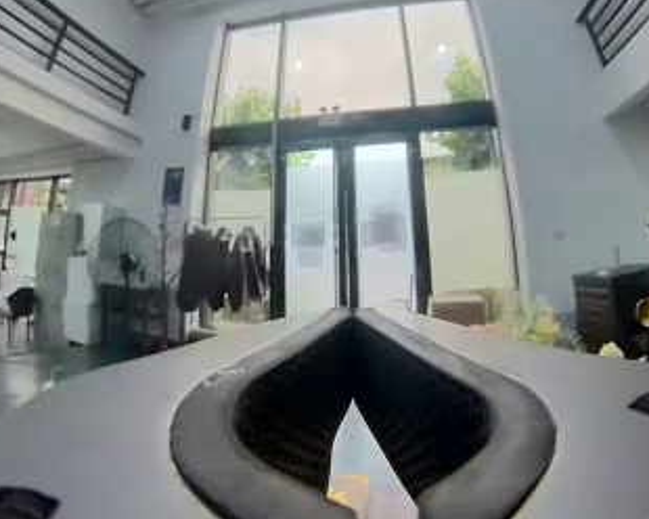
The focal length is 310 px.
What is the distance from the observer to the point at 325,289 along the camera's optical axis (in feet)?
11.154

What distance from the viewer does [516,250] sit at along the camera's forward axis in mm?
2854

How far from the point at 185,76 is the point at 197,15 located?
1.022 metres

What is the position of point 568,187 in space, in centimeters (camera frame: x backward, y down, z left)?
(-258.6, -55.6, -239.5)

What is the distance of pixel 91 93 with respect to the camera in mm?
2944

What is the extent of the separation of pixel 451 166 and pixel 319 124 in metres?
1.519

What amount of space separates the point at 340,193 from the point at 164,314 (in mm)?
2272

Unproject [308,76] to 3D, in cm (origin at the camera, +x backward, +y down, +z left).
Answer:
(-333.0, -215.7, 21.3)

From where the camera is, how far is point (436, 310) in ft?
9.072

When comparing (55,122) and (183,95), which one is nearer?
(55,122)

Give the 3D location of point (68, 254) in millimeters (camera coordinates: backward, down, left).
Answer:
(-3301, 134, 3006)

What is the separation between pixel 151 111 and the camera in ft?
11.386

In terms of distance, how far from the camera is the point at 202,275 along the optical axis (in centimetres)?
312.7

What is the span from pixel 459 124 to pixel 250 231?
246.1 centimetres

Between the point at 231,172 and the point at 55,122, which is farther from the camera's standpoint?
the point at 231,172

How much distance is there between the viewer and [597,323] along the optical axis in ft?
6.786

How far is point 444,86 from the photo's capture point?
9.821 feet

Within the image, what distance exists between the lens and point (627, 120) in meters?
2.337

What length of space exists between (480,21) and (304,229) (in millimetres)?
3132

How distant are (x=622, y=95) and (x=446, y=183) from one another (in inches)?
80.92

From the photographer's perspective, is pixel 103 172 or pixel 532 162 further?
pixel 103 172
